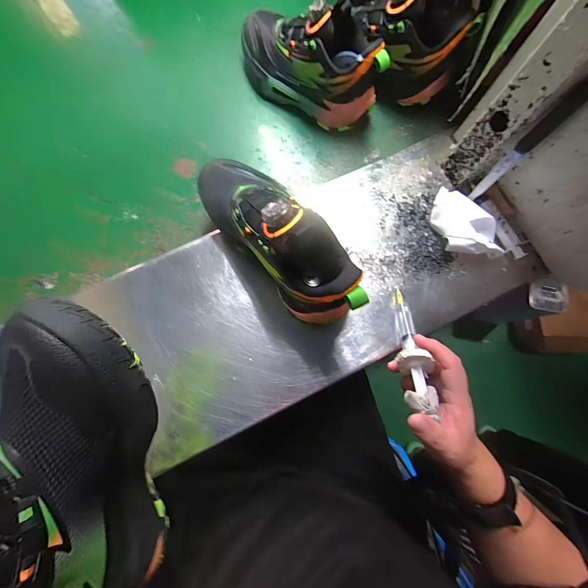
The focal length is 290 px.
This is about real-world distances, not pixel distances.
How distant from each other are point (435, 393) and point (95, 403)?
0.929 ft

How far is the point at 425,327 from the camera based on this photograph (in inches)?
14.52

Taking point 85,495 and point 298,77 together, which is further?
point 298,77

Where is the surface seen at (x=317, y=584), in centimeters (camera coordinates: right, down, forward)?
(2.1, 27.4, 27.3)

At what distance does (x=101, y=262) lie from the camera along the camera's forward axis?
39.4 cm

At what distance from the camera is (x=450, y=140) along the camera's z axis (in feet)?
1.42

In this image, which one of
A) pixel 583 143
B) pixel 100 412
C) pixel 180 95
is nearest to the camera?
pixel 100 412

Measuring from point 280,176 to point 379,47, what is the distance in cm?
18.7

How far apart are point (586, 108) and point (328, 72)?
0.27m

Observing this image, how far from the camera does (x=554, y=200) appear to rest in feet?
1.14

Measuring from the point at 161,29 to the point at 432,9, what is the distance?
0.44 m

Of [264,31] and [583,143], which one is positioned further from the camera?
[264,31]

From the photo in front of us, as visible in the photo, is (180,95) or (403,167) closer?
(403,167)

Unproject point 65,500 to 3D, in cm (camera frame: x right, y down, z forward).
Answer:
(-11.9, 10.7, 14.6)

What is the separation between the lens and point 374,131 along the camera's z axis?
1.508ft

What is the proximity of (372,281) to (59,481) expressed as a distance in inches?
13.28

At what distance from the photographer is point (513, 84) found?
294 millimetres

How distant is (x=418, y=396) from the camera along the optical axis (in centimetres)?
28.6

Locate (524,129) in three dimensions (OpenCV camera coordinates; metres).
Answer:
(0.240, -0.171, 0.317)

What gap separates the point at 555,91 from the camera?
0.884 feet

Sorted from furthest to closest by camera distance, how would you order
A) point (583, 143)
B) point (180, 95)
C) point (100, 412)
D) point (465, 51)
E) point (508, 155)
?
1. point (180, 95)
2. point (465, 51)
3. point (508, 155)
4. point (583, 143)
5. point (100, 412)

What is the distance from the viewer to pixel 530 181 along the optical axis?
1.194 ft

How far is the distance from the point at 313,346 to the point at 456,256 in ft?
0.73
